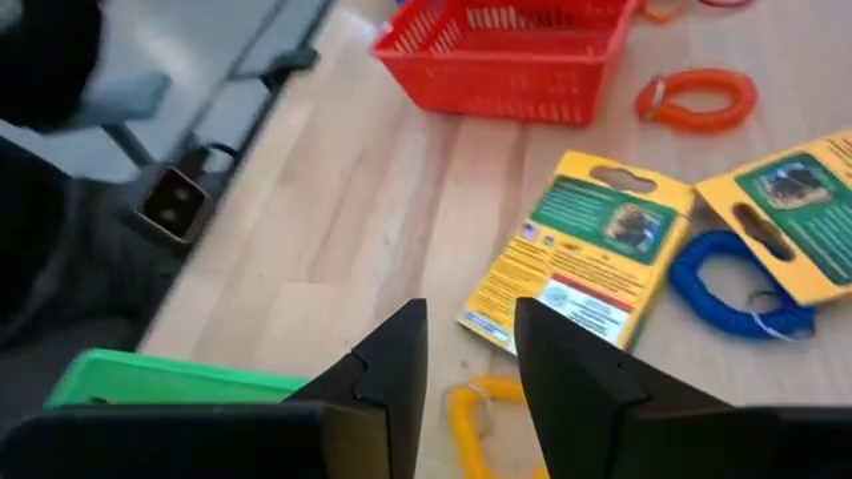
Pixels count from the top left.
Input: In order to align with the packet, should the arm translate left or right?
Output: right
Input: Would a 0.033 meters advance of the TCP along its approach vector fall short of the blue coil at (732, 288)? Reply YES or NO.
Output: YES
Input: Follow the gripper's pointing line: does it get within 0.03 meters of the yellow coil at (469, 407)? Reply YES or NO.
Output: NO
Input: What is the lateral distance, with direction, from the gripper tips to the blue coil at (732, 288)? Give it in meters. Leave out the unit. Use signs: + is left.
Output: -0.121
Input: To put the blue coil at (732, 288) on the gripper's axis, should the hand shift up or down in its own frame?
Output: down
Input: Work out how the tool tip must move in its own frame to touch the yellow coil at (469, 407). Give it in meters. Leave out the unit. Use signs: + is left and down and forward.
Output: -0.008, 0.079, 0.056
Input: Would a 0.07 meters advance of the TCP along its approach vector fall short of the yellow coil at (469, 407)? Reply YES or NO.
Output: NO
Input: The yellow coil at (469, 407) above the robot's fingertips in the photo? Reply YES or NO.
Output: NO
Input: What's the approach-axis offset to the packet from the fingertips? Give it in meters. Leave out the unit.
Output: 0.088
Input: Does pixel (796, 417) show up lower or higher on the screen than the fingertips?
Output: lower
